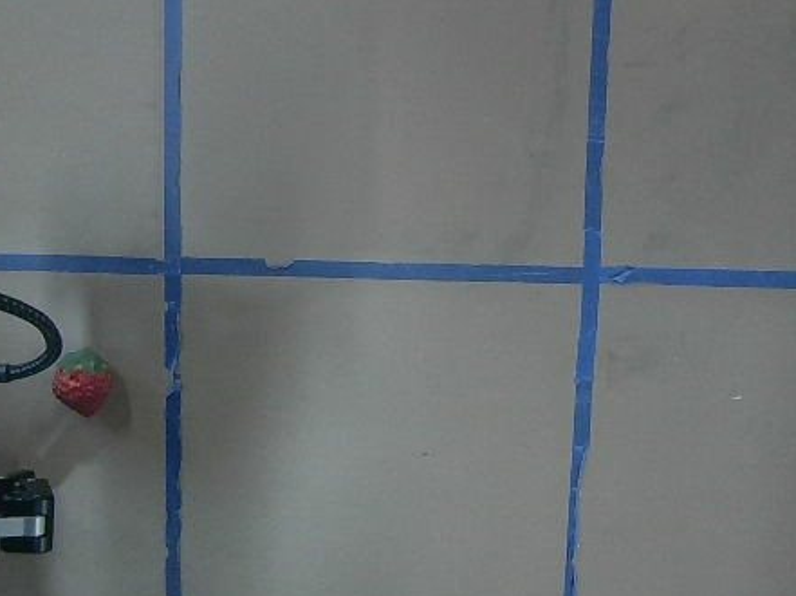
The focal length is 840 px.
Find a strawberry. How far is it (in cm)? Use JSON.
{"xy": [83, 376], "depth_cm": 46.8}
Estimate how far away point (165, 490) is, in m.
0.50
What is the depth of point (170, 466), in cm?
50.1
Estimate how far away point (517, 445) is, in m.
0.49
